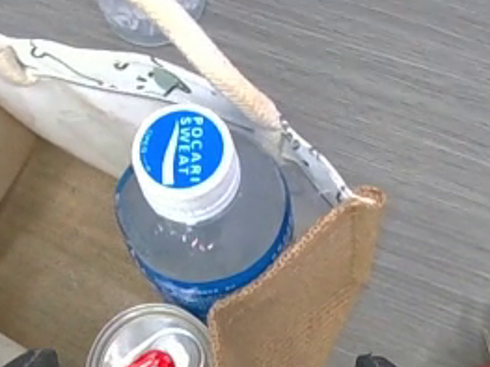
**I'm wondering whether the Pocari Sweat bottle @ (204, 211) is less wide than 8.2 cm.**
yep

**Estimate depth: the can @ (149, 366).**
27.0 cm

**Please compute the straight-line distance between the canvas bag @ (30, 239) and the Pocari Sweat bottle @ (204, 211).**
22.9 cm

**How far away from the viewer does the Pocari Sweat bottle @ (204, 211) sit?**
21.7 cm

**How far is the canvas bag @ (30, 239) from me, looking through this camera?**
42.2 cm

